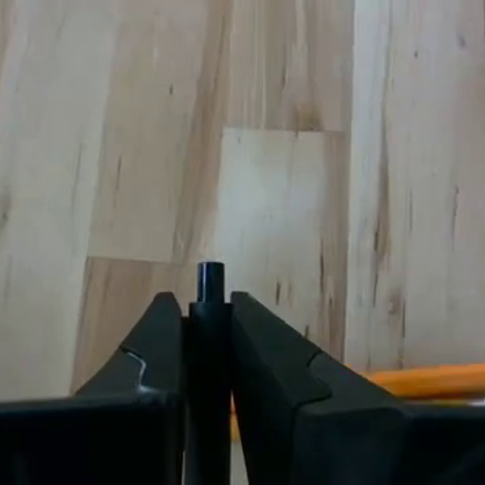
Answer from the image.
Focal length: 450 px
range to the dark pen located at (210, 277) from gripper tips = 1.5cm
